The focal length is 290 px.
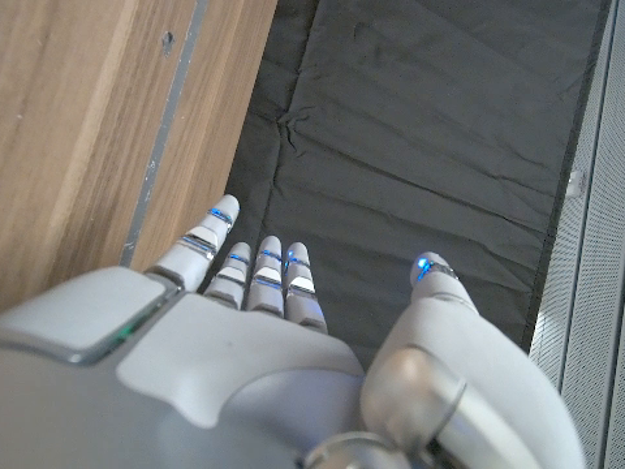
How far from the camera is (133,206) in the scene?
0.743 ft

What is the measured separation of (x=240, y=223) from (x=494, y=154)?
0.671 metres

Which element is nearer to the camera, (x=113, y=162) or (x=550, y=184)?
(x=113, y=162)

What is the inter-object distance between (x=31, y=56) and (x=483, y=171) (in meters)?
0.842

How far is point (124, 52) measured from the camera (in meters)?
0.174

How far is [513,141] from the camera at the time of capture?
30.12 inches

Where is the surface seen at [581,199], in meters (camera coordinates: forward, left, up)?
(1.432, -1.372, 0.161)

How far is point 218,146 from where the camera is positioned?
40.5cm

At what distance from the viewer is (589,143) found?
146.3cm

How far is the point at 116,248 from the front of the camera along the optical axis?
8.54 inches

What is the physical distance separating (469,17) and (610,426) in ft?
4.839

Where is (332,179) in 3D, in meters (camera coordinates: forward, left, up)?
(0.643, -0.046, 0.113)

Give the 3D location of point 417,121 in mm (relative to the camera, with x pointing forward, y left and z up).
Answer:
(712, -261, 257)

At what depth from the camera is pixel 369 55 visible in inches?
27.11

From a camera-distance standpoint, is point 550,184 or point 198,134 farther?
point 550,184

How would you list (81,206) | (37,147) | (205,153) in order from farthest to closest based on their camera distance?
1. (205,153)
2. (81,206)
3. (37,147)

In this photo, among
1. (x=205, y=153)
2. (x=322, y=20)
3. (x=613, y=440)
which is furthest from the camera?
(x=613, y=440)

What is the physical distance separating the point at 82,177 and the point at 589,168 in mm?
2015

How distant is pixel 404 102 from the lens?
2.317 ft

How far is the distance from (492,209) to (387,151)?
1.058ft

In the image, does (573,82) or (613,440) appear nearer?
(573,82)

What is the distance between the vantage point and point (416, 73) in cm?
72.0

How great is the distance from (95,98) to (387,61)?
0.692m
